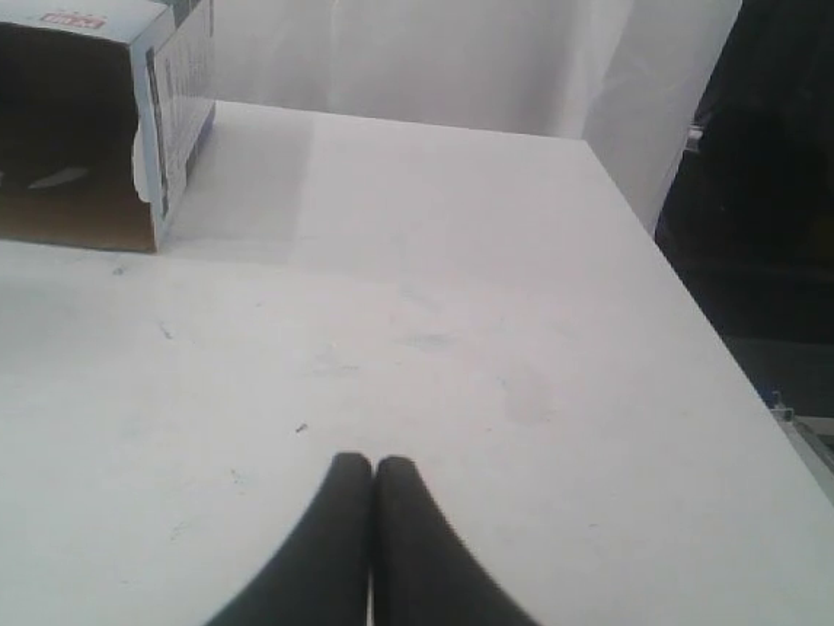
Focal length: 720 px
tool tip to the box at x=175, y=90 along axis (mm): 396
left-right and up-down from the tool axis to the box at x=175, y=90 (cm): left by 13 and up by 5
